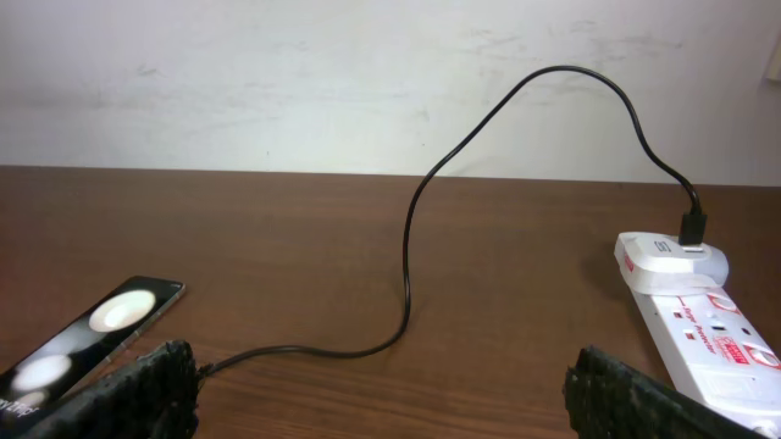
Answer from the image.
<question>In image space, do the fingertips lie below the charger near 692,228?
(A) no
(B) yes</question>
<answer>B</answer>
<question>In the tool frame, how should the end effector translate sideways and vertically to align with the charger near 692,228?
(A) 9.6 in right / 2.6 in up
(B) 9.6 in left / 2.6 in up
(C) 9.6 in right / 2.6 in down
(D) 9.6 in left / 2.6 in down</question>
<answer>C</answer>
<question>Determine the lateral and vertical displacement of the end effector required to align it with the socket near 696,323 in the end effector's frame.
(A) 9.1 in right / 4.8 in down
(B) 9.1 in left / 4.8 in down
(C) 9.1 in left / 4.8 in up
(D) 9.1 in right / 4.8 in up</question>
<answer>A</answer>
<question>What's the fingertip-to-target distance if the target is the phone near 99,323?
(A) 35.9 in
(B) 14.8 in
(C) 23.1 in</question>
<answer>B</answer>
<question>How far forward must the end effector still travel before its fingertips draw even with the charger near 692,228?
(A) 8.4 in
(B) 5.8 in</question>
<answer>A</answer>
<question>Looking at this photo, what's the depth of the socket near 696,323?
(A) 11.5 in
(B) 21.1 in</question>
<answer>A</answer>
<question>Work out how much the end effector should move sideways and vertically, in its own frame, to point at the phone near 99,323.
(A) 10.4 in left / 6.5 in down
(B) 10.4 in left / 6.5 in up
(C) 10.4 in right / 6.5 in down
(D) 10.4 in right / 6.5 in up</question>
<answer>A</answer>
